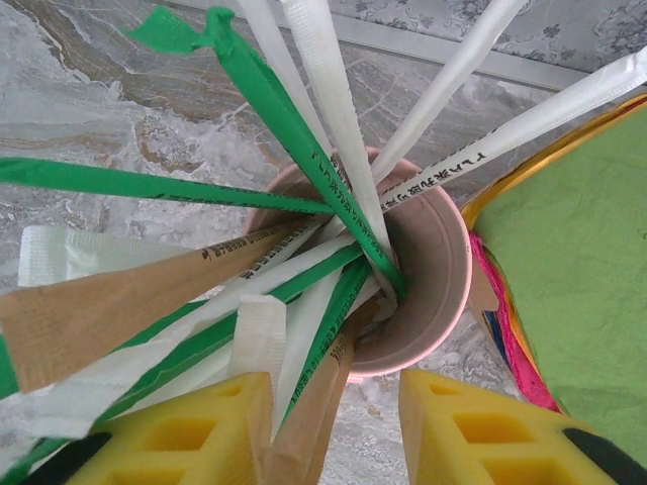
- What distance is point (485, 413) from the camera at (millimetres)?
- Somewhere near 70 millimetres.
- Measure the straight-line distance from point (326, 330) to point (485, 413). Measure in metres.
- About 0.086 metres.
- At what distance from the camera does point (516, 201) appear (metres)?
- About 0.222 metres from the camera.
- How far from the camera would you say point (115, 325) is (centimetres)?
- 7.8 centimetres, roughly.
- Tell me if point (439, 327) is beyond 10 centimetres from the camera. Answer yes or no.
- yes
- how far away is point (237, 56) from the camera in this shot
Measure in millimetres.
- Depth: 79 millimetres.
